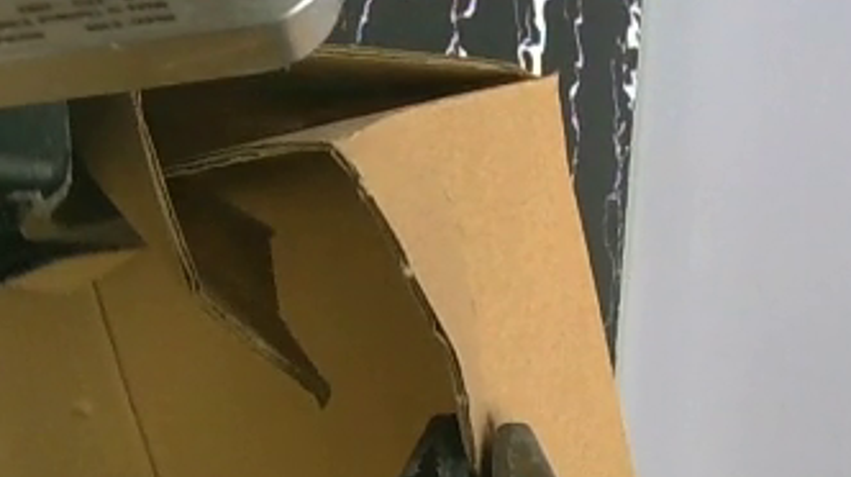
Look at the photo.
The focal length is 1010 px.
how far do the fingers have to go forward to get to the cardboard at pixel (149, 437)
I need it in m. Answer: That'd be 0.051 meters.
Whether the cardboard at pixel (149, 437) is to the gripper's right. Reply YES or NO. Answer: NO
